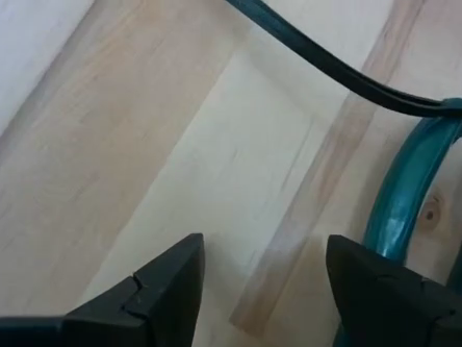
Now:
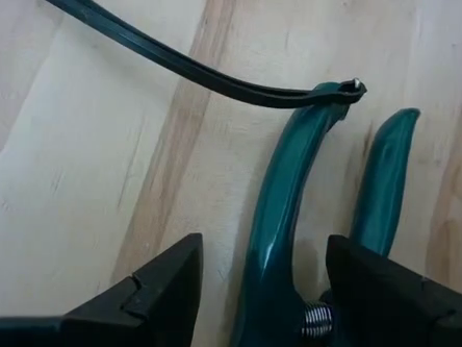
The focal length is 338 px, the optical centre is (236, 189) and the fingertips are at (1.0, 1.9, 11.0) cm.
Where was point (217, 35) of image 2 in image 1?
[394, 49]
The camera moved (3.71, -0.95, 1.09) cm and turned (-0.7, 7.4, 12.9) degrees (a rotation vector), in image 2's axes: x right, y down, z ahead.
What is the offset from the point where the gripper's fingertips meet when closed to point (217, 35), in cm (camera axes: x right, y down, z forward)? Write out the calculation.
In image 1: (394, 49)
Lens distortion: small
Corrected for the turn = (394, 49) rotated by (0.7, -7.4, -12.9) degrees = (311, 25)
Shift in x = 311 - 217 = 94 px
Pixels from centre = 311 - 236 = 75 px
Depth = (focal length * move right - pixels from centre * move ahead) / shift = (338 * 3.71 - 75 * 1.09) / 94 = (1253.98 - 81.75) / 94 = 1172.23 / 94 = 12.5 cm
Right of the camera = (x - centre x) * depth / focal length = (217 - 236) * 12.5 / 338 = -0.7 cm
Down from the camera = (y - centre y) * depth / focal length = (35 - 189) * 12.5 / 338 = -5.7 cm
Offset = (right, down, depth) - fingertips = (-0.7, -5.7, 12.5) - (1.0, 1.9, 11.0) = (-1.7, -7.6, 1.5) cm
If I closed now, would that point be between the fingertips? no
